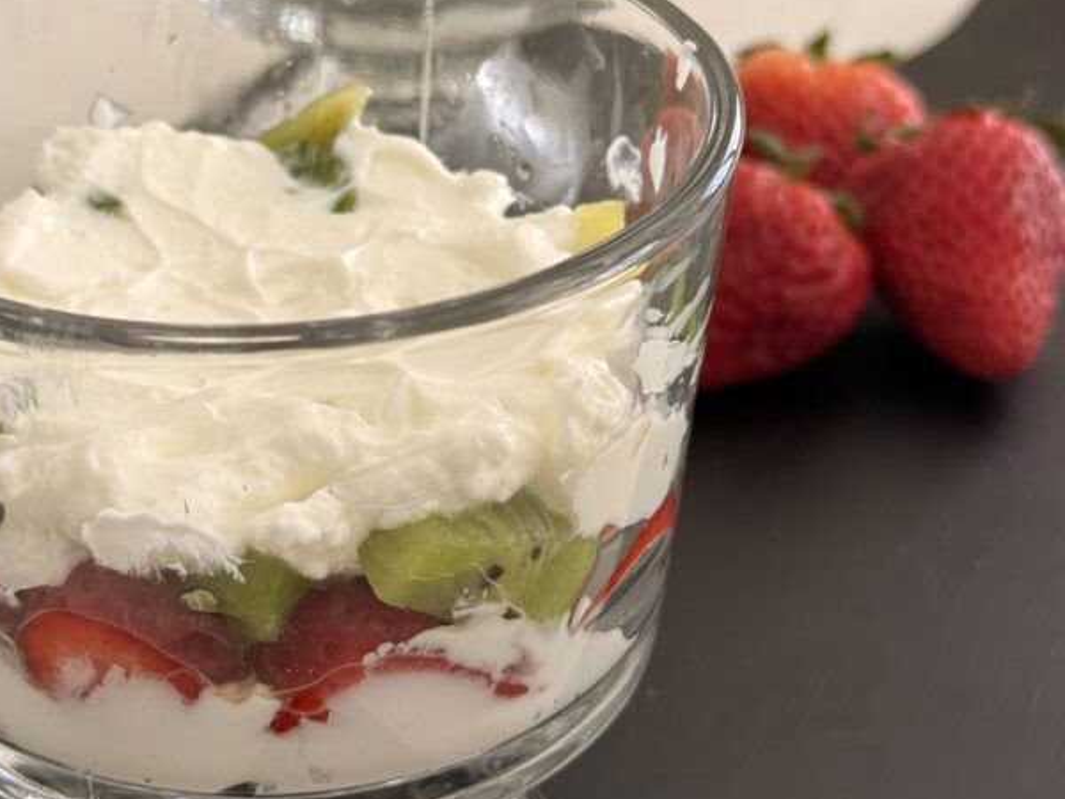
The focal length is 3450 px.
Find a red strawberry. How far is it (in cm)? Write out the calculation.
Location: (347, 652)
Edges: (256, 659), (519, 680)
Apparent size = sqrt((519 - 256)**2 + (680 - 659)**2) = 264 px
Actual size ~ 2.4 cm
Distance from the camera = focal length * actual size / apparent size = 3450 * 2.4 / 264 = 31.4 cm
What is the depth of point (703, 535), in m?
0.449
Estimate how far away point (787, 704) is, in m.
0.417
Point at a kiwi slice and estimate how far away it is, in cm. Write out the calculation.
Location: (481, 560)
Edges: (361, 563), (595, 556)
Apparent size = sqrt((595 - 361)**2 + (563 - 556)**2) = 234 px
Actual size ~ 2.2 cm
Distance from the camera = focal length * actual size / apparent size = 3450 * 2.2 / 234 = 32.4 cm
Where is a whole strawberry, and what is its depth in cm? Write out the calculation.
Location: (780, 277)
Edges: (760, 379), (801, 181)
Apparent size = sqrt((801 - 760)**2 + (379 - 181)**2) = 202 px
Actual size ~ 2.8 cm
Distance from the camera = focal length * actual size / apparent size = 3450 * 2.8 / 202 = 47.8 cm
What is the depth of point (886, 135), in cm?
49.5
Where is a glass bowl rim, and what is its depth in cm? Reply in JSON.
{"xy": [229, 340], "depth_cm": 30.2}
